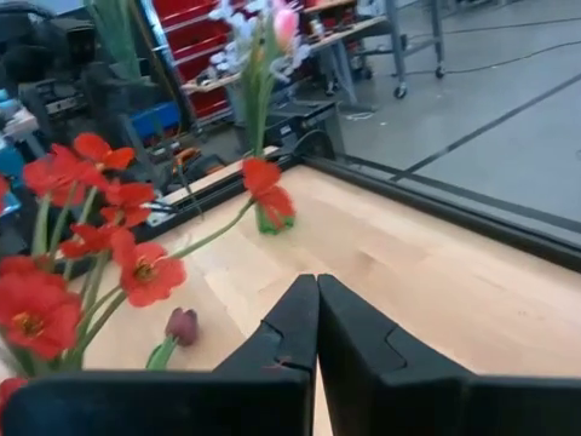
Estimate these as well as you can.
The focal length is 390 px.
pixel <381, 45> depth estimate (m)	4.1
pixel <504, 41>–pixel <197, 230> distance (m)	4.5
viewer distance to pixel <63, 52> (m)	0.4
pixel <165, 30> distance to camera (m)	3.8
measured depth of pixel <297, 119> (m)	2.4
pixel <427, 103> distance from viewpoint (m)	3.5
